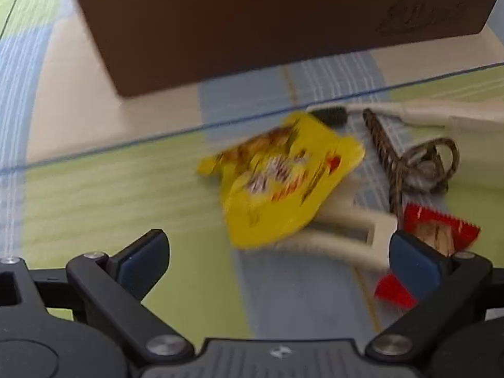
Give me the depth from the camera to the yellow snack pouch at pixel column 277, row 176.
Roughly 21.0 centimeters
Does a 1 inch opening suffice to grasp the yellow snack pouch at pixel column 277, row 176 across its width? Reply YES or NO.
NO
